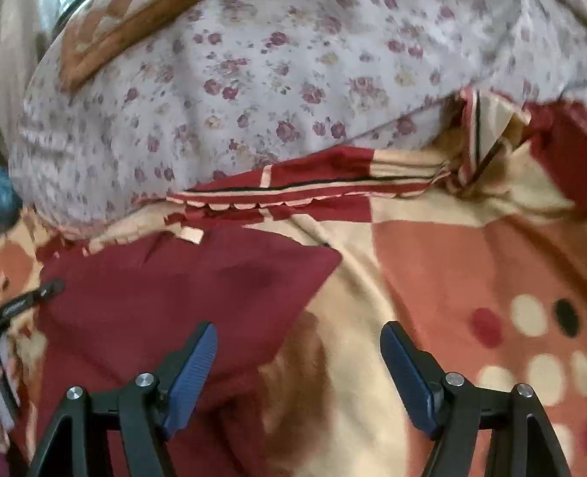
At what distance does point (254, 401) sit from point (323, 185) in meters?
0.25

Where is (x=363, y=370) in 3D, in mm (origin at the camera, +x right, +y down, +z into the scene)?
(47, 87, 157)

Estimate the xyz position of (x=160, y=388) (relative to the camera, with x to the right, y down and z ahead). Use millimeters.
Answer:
(-40, 44, 63)

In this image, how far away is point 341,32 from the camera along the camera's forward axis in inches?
10.99

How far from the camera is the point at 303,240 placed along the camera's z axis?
0.892ft

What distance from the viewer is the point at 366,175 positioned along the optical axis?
309 mm

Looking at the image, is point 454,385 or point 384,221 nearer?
point 454,385

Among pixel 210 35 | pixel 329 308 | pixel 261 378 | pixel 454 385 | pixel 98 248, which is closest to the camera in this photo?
pixel 454 385

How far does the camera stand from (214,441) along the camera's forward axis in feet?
0.45

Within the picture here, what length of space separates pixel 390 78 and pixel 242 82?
196 mm

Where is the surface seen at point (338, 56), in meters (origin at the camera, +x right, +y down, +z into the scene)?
(0.058, -0.242, 0.288)

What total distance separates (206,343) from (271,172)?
0.27 meters

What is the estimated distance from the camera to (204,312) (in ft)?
0.73

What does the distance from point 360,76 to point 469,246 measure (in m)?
0.24

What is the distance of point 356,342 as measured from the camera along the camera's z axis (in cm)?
17.4

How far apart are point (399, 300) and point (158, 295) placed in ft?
0.78

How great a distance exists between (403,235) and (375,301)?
0.09 m

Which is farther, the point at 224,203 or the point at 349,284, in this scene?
the point at 224,203

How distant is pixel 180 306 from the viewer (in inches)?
9.32

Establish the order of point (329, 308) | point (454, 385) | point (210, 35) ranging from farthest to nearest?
point (210, 35) > point (329, 308) > point (454, 385)

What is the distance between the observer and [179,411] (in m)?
0.06

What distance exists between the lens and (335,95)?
299mm

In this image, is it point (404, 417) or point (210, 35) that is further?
point (210, 35)
